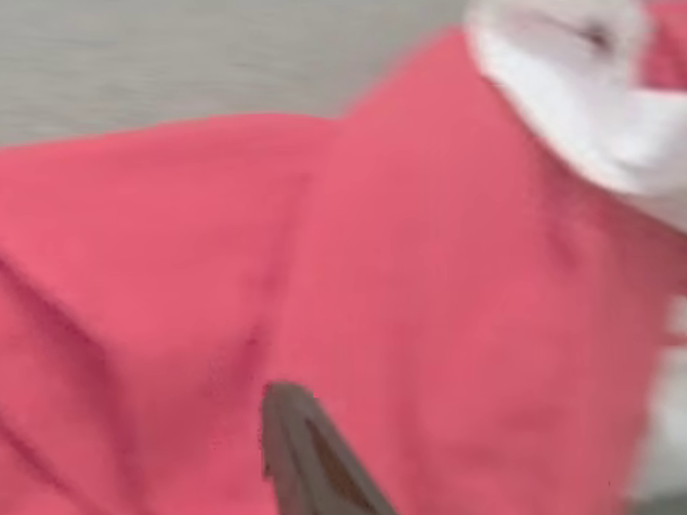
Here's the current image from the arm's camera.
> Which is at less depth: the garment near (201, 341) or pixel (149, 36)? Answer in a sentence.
The garment near (201, 341) is the nearer one.
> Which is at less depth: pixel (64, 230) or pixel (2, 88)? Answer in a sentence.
Pixel (64, 230) is the nearer one.
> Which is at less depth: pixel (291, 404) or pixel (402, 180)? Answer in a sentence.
Pixel (291, 404) is the nearer one.
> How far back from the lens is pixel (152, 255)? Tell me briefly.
19 centimeters from the camera.
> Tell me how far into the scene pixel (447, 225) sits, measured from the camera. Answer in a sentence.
It's about 21 centimeters away.
